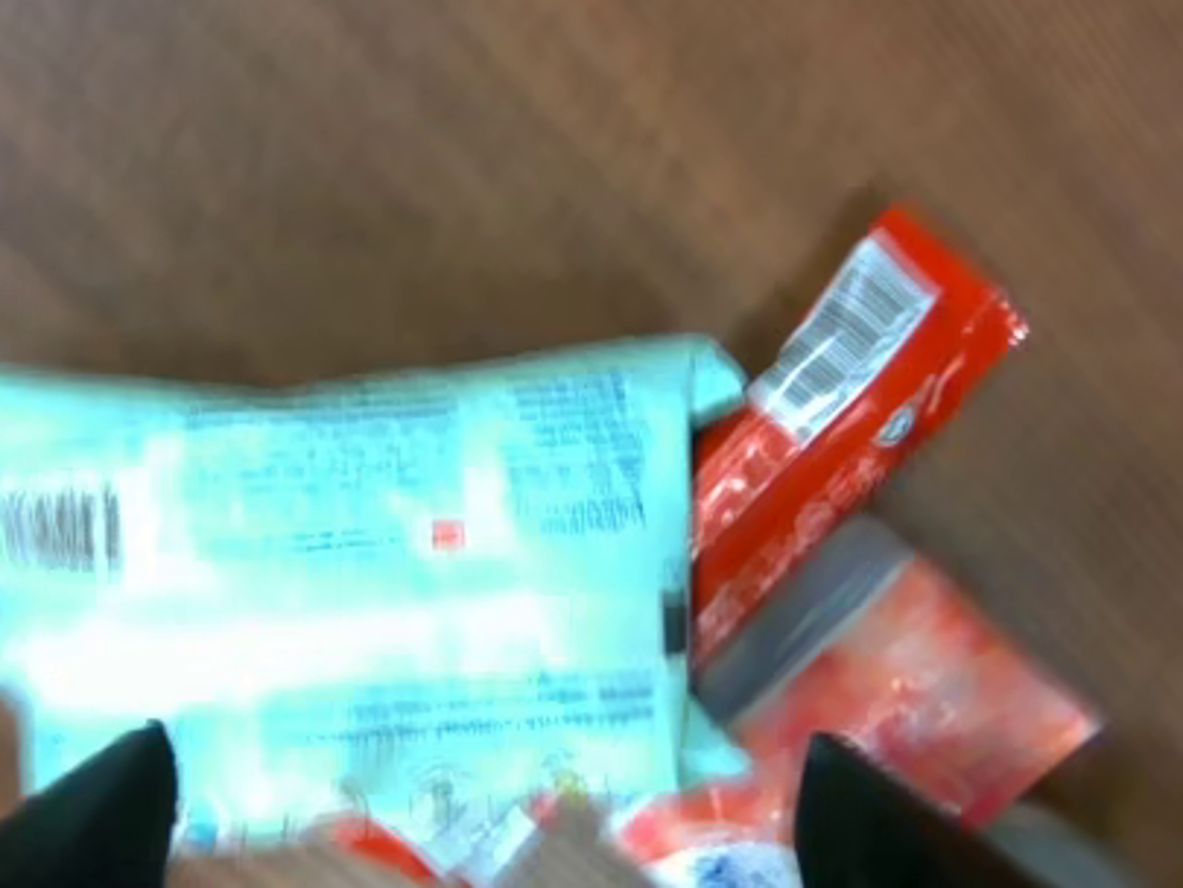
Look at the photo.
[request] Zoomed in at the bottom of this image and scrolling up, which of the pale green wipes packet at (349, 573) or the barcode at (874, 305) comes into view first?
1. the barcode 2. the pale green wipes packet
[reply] 2. the pale green wipes packet
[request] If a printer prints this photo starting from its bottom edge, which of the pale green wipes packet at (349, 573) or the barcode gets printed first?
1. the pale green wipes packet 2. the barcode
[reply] 1. the pale green wipes packet
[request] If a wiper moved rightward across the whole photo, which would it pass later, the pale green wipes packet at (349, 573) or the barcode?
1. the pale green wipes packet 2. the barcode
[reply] 2. the barcode
